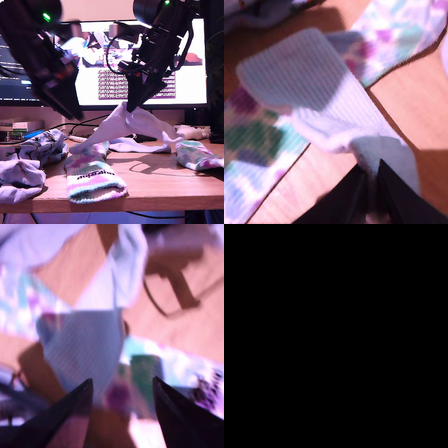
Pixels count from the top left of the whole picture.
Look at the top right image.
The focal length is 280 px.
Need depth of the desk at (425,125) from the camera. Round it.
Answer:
24 cm, roughly.
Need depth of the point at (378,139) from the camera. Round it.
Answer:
13 cm, roughly.
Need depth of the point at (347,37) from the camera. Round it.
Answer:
23 cm, roughly.
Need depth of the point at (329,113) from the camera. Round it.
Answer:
19 cm, roughly.
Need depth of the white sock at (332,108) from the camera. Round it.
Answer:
19 cm, roughly.
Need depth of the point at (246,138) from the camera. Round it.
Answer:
24 cm, roughly.
